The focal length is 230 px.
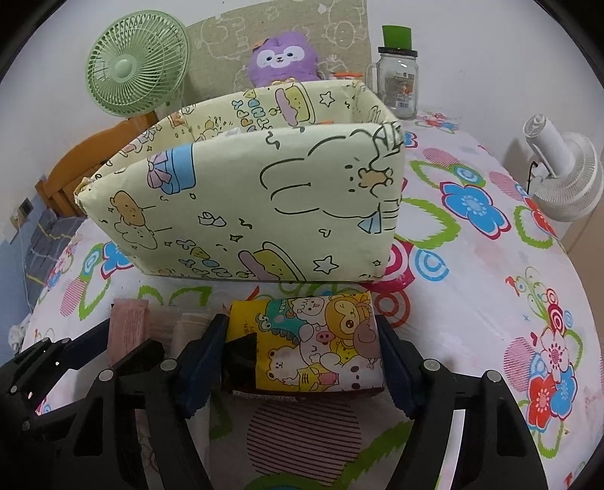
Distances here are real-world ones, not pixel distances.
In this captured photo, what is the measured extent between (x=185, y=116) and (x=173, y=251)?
166 millimetres

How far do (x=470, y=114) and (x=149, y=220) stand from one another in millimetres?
682

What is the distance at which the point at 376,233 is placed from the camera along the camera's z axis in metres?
0.103

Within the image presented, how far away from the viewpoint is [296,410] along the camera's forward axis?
9.8 cm

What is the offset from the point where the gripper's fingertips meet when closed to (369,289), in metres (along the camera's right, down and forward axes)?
(0.041, -0.017, 0.008)

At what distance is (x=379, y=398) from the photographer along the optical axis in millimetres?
97

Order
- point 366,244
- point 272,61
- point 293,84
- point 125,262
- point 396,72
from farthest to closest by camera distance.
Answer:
point 272,61
point 396,72
point 125,262
point 293,84
point 366,244

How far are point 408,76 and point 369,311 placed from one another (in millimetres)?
403

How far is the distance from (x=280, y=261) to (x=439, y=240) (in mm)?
122

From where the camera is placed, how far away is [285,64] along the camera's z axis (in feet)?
0.996

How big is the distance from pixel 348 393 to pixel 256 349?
4.5 cm

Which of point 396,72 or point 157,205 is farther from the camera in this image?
point 396,72

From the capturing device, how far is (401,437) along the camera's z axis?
0.081 meters

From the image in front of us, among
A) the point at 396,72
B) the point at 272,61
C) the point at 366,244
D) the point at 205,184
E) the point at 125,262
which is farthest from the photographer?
the point at 272,61

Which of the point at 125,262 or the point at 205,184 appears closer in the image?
the point at 205,184

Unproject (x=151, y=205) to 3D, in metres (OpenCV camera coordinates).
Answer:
(-0.074, -0.026, 0.096)

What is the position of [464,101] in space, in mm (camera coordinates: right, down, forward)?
(407, -388, 367)

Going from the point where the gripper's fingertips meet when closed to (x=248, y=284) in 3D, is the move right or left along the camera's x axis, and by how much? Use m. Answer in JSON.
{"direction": "left", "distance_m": 0.036}

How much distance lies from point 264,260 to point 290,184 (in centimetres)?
5.2

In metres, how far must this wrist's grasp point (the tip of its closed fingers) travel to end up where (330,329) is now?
0.034

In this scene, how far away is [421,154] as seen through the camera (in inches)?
9.48

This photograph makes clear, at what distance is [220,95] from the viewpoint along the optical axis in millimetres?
433

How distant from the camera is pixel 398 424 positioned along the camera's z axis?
86 millimetres

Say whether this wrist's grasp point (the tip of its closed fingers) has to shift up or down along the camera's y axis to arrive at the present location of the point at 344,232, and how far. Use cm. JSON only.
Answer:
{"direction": "up", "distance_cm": 4.8}

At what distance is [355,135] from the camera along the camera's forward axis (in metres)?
0.069

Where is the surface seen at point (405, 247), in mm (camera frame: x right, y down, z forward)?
(75, -8, 154)
